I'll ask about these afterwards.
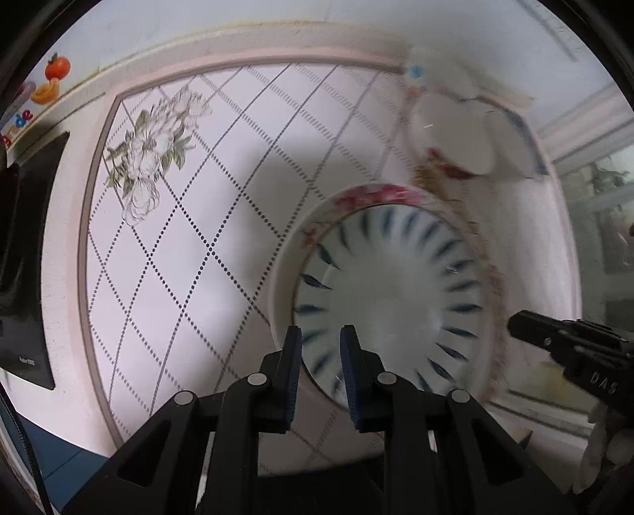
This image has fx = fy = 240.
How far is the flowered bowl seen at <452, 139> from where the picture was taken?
Maybe 204mm.
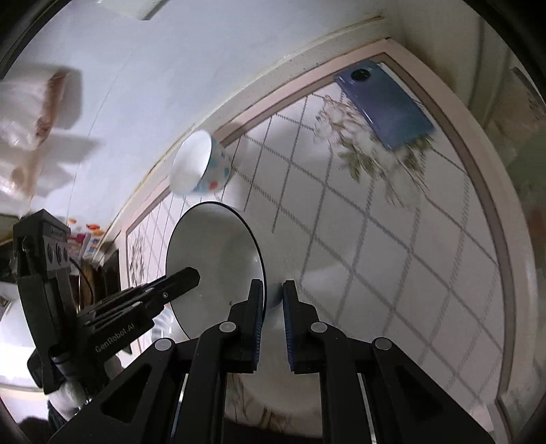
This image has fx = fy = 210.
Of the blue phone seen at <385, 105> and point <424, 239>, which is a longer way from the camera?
I'd go with the blue phone seen at <385, 105>.
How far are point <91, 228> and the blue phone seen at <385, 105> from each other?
Somewhere around 934mm.
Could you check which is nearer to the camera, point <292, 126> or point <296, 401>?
Point <296, 401> is closest.
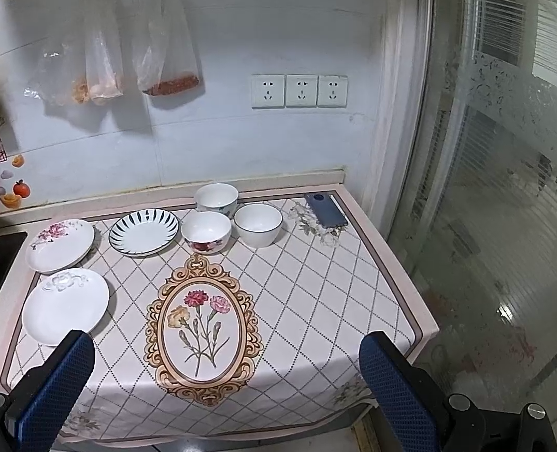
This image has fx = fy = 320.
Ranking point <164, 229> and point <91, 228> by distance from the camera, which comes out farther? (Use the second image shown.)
Point <91, 228>, I'd say.
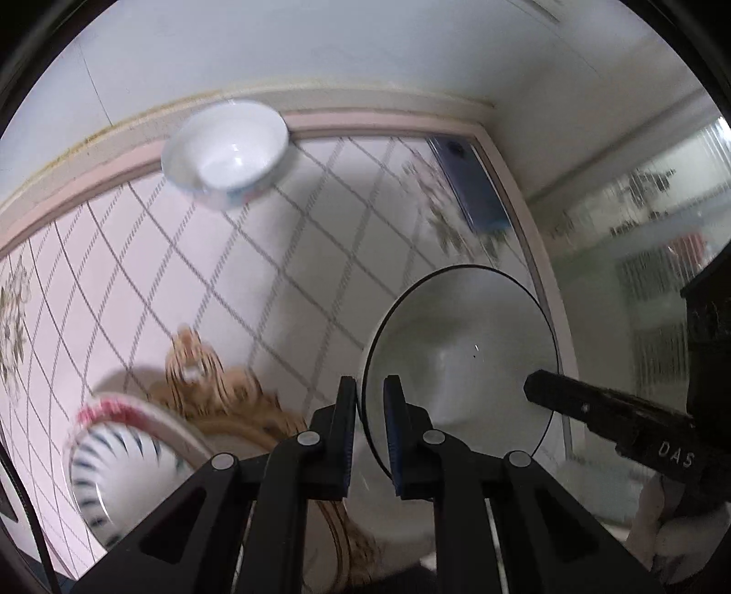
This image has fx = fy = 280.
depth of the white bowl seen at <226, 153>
234mm from the camera.
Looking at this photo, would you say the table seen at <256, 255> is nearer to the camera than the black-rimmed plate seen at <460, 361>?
No.
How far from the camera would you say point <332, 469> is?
67mm.
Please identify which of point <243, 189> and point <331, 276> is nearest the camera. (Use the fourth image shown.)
Looks like point <243, 189>.
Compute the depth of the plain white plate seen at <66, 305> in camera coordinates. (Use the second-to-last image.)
I'd estimate 564mm.
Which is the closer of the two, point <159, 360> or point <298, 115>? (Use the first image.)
Looks like point <159, 360>.
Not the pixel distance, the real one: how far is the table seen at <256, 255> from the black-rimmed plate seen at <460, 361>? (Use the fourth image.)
Best guess: 200mm.
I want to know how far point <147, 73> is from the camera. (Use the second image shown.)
Estimated at 216mm.
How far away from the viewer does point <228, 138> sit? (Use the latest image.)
Somewhere near 219mm.
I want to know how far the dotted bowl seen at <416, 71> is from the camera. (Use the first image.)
That's 214mm.
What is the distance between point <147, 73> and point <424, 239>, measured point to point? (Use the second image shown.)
About 434mm apart.
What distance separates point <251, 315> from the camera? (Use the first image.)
215mm or so.
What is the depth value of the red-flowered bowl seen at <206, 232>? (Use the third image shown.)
The red-flowered bowl seen at <206, 232> sits about 741mm away.
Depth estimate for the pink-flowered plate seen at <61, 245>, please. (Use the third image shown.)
Maybe 721mm.
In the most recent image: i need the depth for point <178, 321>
It's 215mm away.
